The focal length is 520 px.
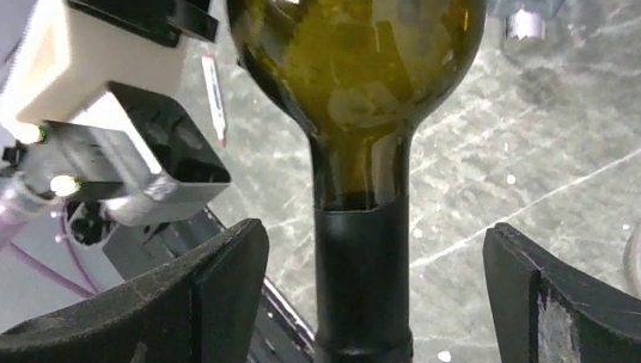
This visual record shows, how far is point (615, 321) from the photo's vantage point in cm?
6.7

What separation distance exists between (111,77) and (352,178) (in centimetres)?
8.4

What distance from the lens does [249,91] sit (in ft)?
1.91

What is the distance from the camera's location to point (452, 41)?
0.415 ft

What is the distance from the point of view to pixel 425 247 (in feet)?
1.50

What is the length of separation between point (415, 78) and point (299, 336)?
409mm

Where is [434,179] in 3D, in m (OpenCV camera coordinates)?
(0.104, -0.002, 0.462)

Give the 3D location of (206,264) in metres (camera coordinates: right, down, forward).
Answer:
(-0.023, 0.017, 0.110)

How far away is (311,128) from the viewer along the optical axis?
0.457 feet

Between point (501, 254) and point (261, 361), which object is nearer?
point (501, 254)

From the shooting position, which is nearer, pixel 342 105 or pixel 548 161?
pixel 342 105

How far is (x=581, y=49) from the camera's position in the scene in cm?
41.8

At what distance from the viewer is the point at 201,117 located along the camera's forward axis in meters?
0.60

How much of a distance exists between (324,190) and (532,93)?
1.160 ft

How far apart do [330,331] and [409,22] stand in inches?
3.33

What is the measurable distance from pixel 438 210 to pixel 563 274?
0.37 meters

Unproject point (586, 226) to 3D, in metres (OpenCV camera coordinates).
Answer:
(0.214, 0.037, 0.394)

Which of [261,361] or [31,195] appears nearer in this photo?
[31,195]

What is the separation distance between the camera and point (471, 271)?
1.419ft

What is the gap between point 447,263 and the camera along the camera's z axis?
0.44m

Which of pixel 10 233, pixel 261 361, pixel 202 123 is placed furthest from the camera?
pixel 202 123

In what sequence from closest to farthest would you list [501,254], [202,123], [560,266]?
[560,266]
[501,254]
[202,123]

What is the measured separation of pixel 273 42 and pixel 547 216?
0.35 m
